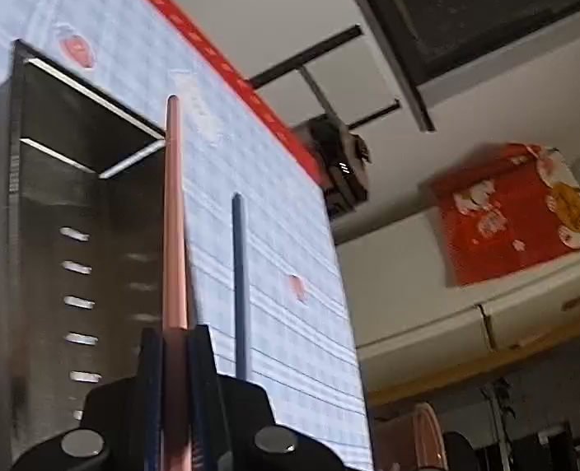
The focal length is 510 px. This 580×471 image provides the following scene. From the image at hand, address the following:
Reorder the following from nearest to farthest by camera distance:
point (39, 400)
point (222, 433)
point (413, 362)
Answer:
point (222, 433) → point (39, 400) → point (413, 362)

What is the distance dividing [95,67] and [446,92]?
158.7 cm

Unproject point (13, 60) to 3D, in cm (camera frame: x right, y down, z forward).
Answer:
(-9.4, -6.2, 15.1)

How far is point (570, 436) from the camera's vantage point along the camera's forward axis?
303.0 centimetres

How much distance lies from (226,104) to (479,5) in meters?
1.413

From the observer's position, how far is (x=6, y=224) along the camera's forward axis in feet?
0.414

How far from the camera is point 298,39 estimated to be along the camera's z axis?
1.335 m

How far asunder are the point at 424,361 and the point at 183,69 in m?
1.681

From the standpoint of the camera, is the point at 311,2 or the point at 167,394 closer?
the point at 167,394

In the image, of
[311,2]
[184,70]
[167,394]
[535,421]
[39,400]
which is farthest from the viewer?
[535,421]

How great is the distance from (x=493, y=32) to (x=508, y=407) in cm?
277.7

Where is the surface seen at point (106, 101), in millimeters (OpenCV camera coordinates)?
(-75, -56, 196)

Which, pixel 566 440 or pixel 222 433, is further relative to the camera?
pixel 566 440

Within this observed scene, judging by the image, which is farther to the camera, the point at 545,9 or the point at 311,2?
the point at 545,9

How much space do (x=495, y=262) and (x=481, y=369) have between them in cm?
56.5

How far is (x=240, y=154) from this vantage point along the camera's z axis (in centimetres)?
43.0

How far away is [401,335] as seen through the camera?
1.702 meters

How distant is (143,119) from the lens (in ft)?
0.712

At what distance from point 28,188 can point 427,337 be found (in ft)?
5.326

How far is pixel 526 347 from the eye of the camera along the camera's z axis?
1.919 metres

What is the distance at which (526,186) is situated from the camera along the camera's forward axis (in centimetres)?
171.4

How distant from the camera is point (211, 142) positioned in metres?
0.385

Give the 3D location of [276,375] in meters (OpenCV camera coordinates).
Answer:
(-0.007, 0.096, 0.341)
